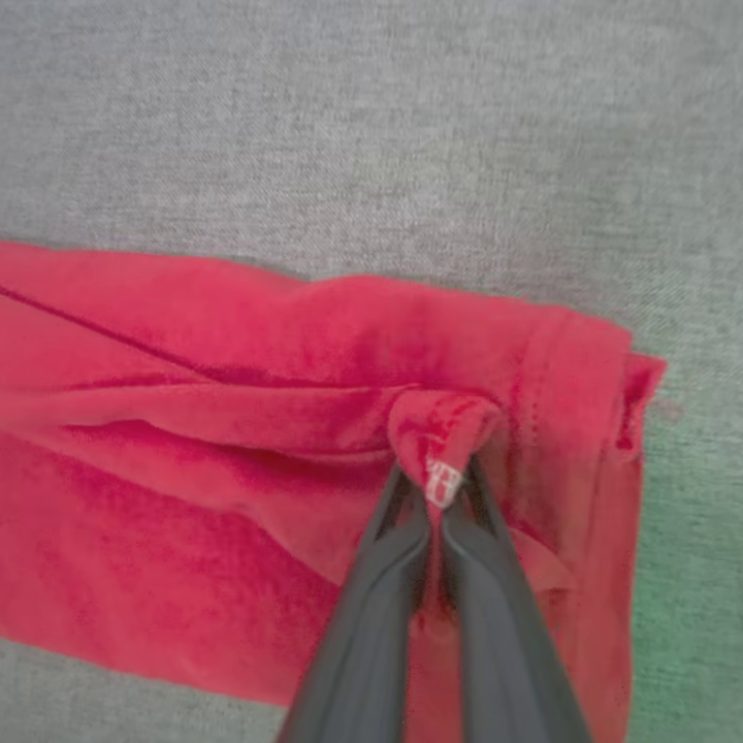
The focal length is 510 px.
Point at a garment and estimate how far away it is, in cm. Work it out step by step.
Position in the image: (86, 434)
Opposite edges: (170, 679), (219, 261)
Apparent span = √((219 − 170)² + (679 − 261)²) = 421 px
Actual span ≈ 9.7 cm
Depth = focal length × actual span ÷ apparent span = 510 × 9.7 ÷ 421 = 11.8 cm
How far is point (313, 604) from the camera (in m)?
0.110
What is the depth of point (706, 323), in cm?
11.1
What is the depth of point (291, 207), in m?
0.128
